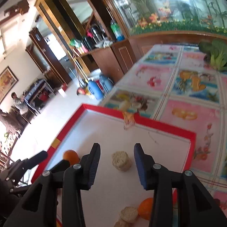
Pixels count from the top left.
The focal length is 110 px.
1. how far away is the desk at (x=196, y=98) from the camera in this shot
0.179 metres.
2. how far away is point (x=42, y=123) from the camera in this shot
2.251 metres.
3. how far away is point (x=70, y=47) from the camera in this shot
1.522 metres.
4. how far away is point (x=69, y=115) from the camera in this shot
1.874 metres.
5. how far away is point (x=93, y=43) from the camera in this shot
1.313 metres.
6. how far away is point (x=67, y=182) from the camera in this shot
0.057 metres.
